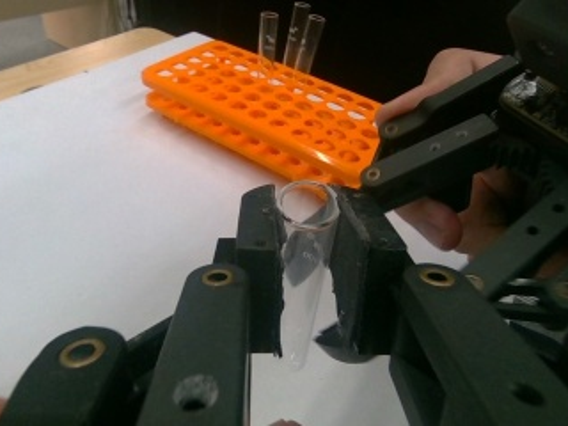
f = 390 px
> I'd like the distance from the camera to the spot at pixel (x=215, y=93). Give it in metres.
About 0.355 m
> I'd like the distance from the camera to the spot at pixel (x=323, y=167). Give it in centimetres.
About 31.2 cm
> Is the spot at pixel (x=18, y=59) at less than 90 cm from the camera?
No
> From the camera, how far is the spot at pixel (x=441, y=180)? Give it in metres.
About 0.145 m
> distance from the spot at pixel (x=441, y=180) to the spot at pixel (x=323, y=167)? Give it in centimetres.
About 17.1 cm
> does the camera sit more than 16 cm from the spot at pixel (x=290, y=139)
Yes
